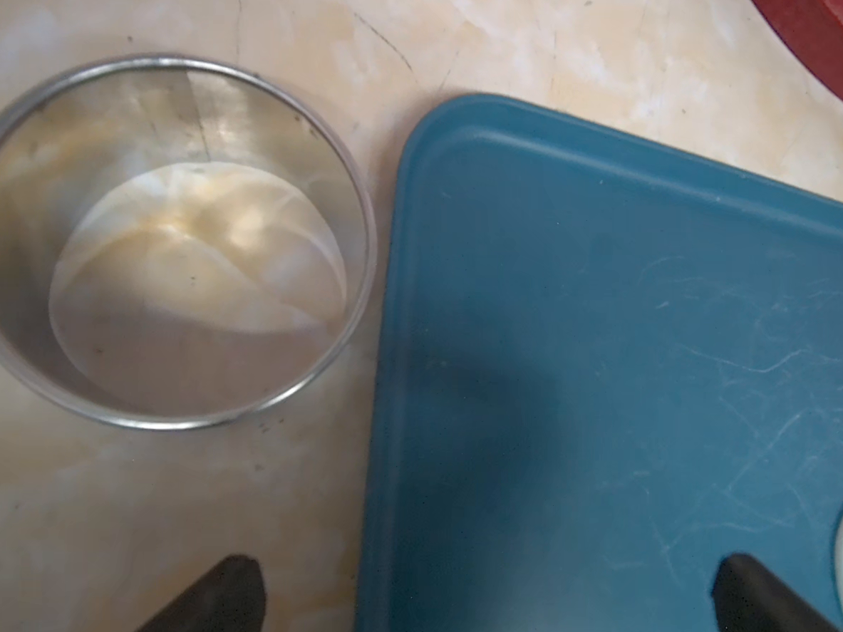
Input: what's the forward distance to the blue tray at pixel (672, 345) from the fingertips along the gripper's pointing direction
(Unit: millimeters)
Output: Roughly 81 millimeters.
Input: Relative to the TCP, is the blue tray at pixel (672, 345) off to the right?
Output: Yes.
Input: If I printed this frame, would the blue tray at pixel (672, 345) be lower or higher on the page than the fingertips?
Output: Higher.
